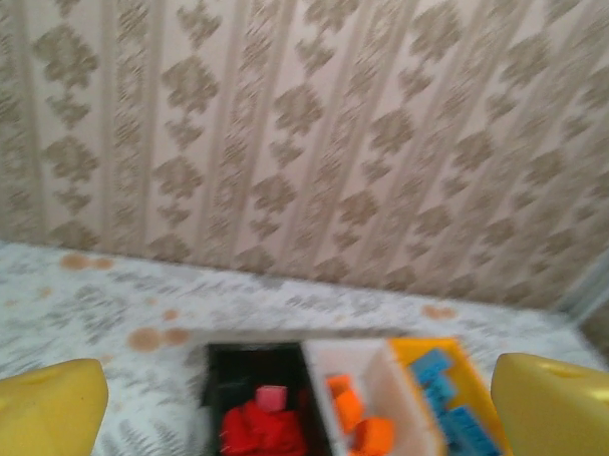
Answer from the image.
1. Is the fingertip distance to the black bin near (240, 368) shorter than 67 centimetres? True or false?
true
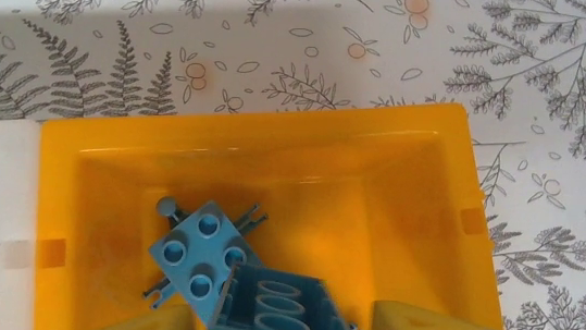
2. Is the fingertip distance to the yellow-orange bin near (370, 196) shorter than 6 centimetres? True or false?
false
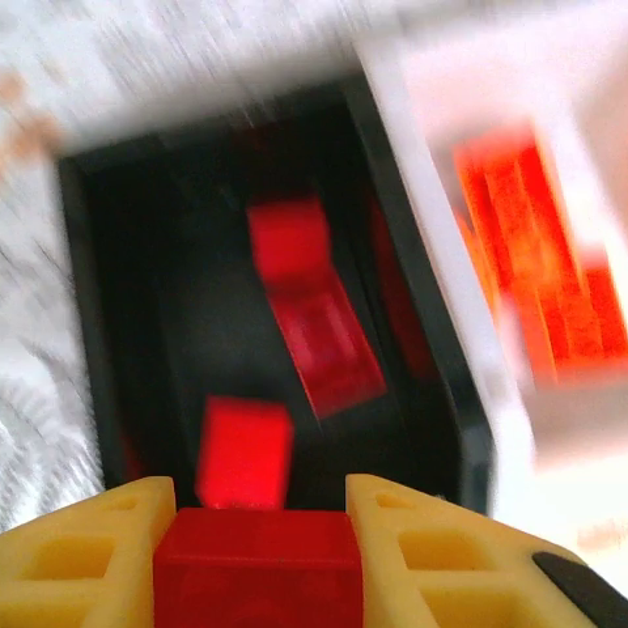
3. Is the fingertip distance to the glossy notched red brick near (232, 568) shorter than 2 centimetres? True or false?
false
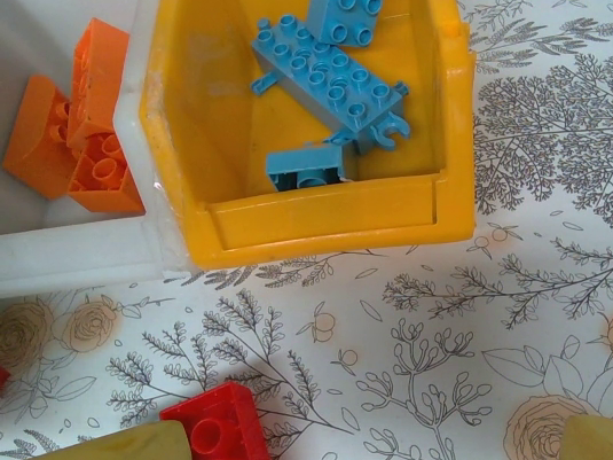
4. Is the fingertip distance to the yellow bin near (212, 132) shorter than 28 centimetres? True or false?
true
